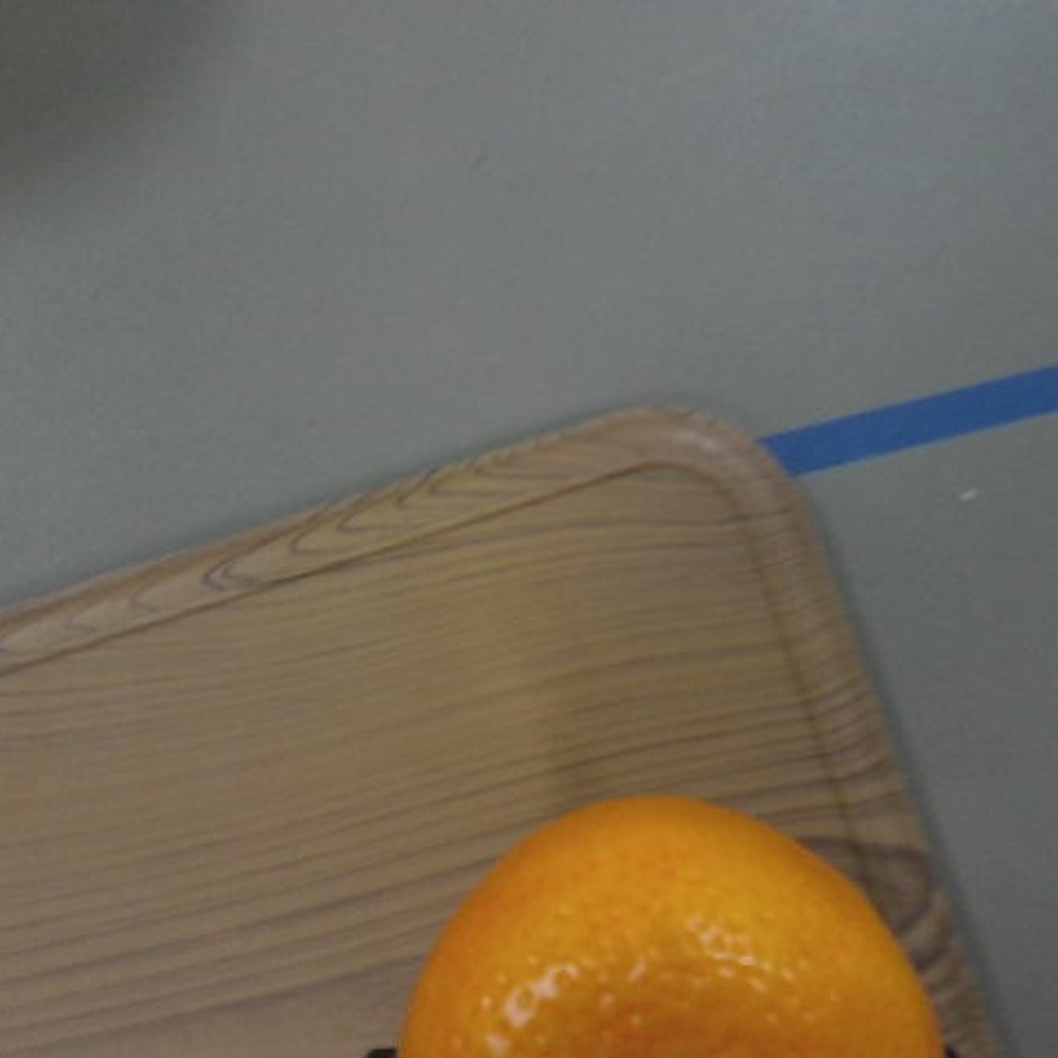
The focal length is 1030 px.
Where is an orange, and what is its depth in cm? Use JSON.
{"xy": [655, 926], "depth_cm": 13.6}
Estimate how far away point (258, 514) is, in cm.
22.2
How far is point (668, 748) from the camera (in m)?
0.207
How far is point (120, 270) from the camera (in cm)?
23.1
